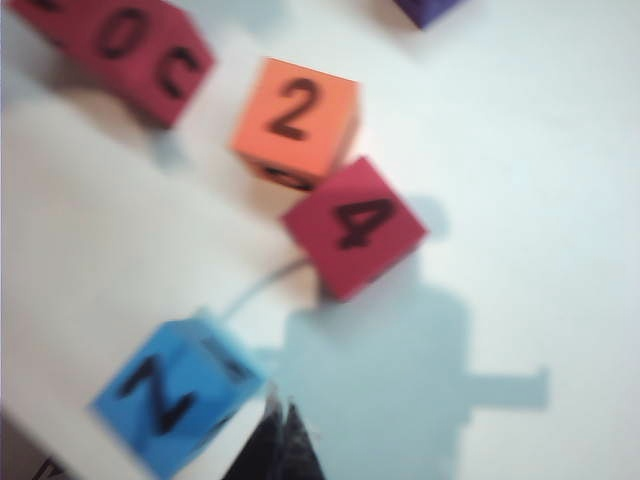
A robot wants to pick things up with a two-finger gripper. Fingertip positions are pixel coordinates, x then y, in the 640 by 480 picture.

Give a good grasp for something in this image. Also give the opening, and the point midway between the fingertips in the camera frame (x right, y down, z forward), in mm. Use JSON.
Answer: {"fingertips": [[255, 236], [394, 151]], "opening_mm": 87, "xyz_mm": [0, -24, 244]}

